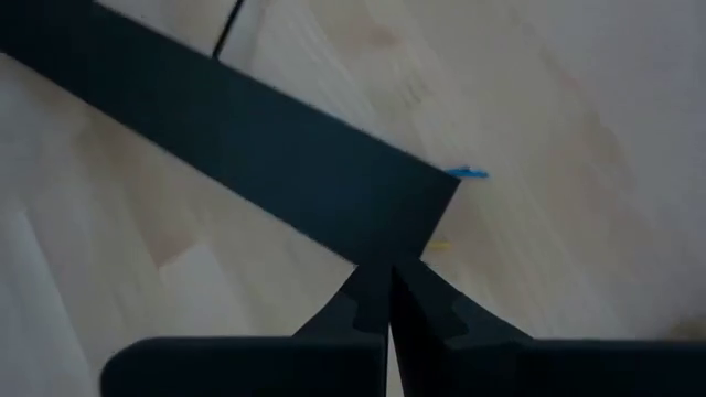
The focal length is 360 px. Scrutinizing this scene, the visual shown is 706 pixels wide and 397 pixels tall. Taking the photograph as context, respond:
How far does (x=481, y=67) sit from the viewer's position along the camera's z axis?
179 millimetres

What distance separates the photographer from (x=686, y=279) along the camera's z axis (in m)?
0.150

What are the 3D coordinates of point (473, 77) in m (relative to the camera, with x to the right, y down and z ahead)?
(0.060, -0.062, 0.180)

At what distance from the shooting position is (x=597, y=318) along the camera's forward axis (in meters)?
0.159

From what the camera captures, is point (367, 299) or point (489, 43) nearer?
point (367, 299)

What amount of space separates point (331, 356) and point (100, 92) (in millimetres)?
296

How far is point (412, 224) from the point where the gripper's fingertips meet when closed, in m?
0.078

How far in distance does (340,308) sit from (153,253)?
0.695ft

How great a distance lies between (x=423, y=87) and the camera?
7.37 inches

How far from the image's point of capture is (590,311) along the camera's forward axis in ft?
0.526

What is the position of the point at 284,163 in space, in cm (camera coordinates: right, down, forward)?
(-4.1, -2.1, 20.8)

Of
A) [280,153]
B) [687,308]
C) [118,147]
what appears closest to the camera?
[687,308]

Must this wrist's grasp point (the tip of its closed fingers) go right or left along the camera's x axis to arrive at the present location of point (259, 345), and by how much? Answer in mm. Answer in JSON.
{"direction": "left", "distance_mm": 20}

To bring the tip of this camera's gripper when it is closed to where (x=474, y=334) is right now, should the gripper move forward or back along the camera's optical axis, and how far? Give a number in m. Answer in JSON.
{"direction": "back", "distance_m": 0.052}

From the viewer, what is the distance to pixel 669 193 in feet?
0.502

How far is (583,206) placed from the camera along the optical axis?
0.163 metres

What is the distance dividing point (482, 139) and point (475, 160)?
0.011 metres

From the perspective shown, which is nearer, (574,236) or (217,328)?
(574,236)

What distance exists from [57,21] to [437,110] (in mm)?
293

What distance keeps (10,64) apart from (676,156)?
1.474ft

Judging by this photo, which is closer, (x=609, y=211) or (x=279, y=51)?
(x=609, y=211)

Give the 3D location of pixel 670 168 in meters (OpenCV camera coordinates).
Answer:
(0.137, -0.014, 0.153)

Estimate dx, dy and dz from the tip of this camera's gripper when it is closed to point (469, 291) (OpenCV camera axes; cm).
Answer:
(4.7, 2.7, 6.8)

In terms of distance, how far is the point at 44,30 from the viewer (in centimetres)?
27.0

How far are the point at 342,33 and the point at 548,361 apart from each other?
204 mm

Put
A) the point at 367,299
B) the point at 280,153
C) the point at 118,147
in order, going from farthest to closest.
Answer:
the point at 118,147 > the point at 280,153 > the point at 367,299

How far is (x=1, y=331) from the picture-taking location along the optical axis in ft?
0.890
